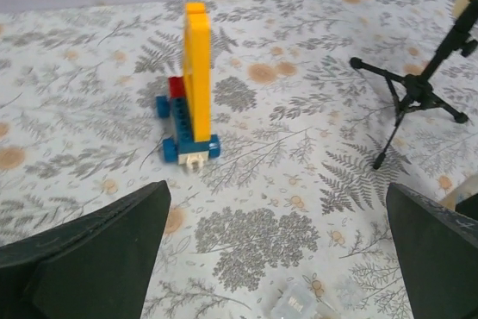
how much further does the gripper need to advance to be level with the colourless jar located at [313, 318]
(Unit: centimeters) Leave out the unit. 1.9
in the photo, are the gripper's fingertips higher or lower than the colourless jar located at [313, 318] Higher
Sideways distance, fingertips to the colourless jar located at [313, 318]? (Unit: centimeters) 3.3 to the right
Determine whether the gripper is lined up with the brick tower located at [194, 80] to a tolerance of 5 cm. No
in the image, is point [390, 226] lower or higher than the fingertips Lower
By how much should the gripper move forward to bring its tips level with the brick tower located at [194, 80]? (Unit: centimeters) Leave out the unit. 17.7
